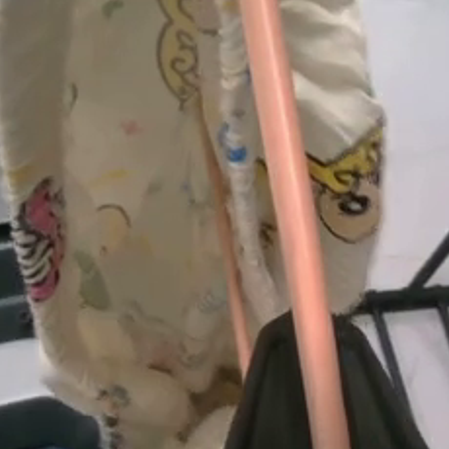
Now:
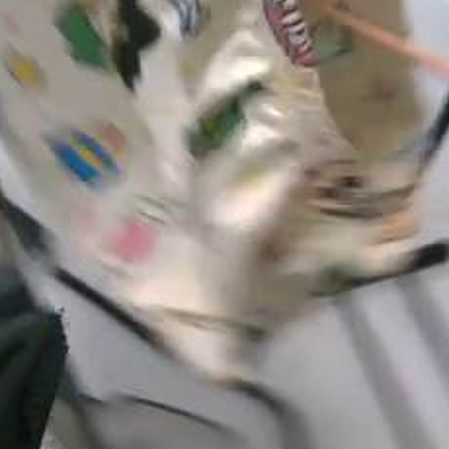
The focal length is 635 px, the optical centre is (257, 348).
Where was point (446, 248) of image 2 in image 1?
out of view
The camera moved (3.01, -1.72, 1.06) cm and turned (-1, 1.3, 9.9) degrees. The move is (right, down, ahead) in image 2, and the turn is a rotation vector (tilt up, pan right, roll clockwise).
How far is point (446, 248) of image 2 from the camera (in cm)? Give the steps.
Match in image 1: out of view, so can't triangulate
Depth by eye ≈ 128.2 cm
